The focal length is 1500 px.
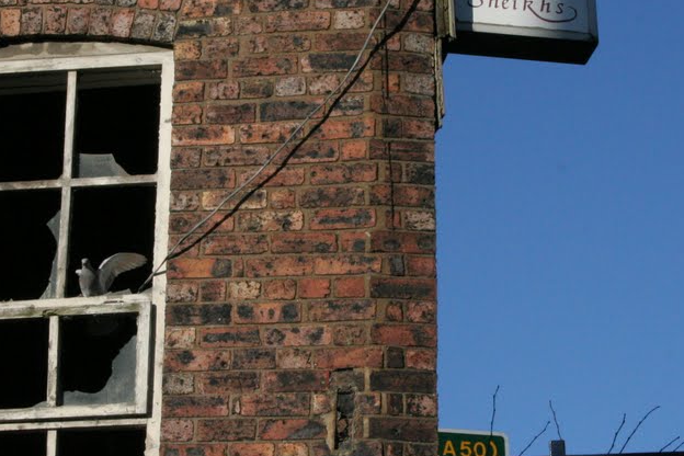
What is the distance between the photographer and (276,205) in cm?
583

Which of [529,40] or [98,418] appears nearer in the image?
[98,418]

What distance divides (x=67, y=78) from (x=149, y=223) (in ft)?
5.94

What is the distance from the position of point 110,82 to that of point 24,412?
146 centimetres

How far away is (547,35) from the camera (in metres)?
6.67

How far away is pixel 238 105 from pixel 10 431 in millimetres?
1546

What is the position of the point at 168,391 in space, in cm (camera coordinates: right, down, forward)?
(-65, 61, 562)

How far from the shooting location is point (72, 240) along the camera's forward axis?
19.6 ft

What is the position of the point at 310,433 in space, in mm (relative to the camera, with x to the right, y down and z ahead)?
(-114, 746, 5468)

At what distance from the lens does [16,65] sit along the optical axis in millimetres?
6261

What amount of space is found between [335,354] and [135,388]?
78 cm

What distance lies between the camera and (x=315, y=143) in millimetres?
5904

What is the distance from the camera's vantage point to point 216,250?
580 cm

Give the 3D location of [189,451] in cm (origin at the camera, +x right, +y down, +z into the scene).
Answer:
(-56, 82, 551)

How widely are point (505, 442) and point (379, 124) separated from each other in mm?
3365

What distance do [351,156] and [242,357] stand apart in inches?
35.5

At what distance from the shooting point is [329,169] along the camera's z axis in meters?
5.86

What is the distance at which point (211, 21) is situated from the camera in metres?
6.16

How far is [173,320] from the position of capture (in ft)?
18.8
